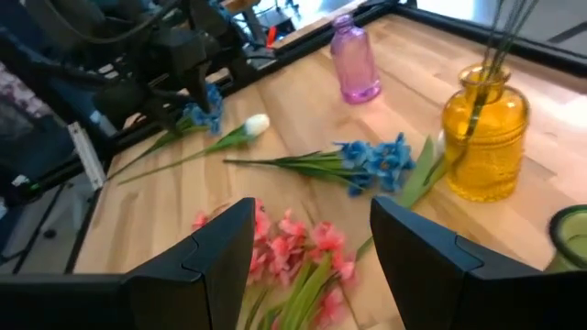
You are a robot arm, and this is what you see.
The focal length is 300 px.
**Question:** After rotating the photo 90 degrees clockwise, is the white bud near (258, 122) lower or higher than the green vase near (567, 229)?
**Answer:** higher

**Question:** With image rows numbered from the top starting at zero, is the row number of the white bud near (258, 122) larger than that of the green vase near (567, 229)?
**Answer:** no

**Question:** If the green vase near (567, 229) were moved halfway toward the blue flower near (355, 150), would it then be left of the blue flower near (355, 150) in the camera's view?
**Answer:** no

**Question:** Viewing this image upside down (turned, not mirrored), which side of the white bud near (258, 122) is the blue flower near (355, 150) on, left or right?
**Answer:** left

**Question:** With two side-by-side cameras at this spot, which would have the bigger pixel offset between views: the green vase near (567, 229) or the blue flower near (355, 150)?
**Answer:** the green vase

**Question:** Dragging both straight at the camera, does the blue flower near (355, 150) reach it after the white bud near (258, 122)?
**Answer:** no

